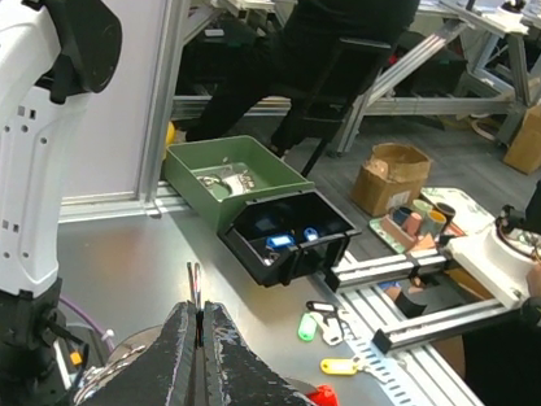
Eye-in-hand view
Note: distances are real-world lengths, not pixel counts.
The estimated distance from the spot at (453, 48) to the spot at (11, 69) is 3678 mm.
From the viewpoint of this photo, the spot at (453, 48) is 3682 mm away.
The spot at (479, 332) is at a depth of 997 mm.
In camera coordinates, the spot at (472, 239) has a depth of 999 mm.
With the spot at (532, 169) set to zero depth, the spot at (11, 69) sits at -3461 mm.
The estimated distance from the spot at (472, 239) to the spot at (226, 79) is 1520 mm.
